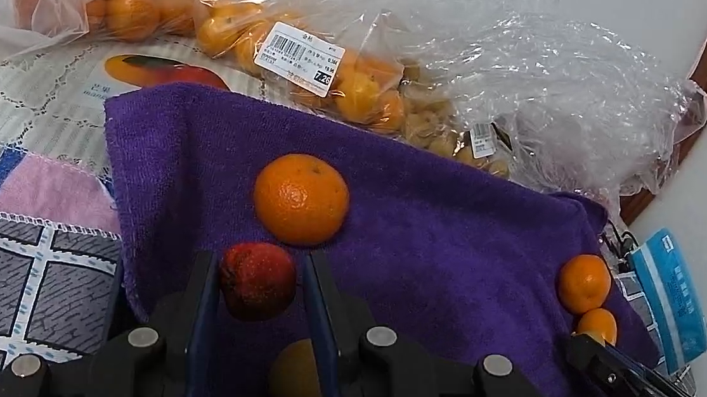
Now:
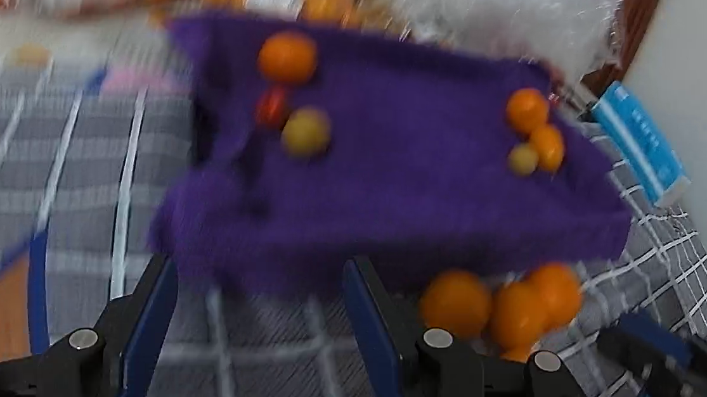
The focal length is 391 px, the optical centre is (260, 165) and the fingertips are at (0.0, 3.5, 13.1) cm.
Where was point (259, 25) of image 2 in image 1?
[259, 122]
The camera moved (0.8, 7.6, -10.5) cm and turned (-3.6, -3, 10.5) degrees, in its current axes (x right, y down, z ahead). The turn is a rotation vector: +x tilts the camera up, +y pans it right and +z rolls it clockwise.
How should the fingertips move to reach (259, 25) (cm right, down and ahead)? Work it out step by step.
Match in image 1: (259, 122)
Lens distortion: too large to triangulate
Estimated depth ≈ 28.3 cm
Right of the camera ≈ -0.1 cm
Down from the camera ≈ -10.6 cm
Offset = (right, down, depth) − fingertips = (-0.1, -10.6, 28.3) − (0.0, 3.5, 13.1) = (-0.1, -14.1, 15.2) cm
If I closed now, would that point be between the fingertips? no
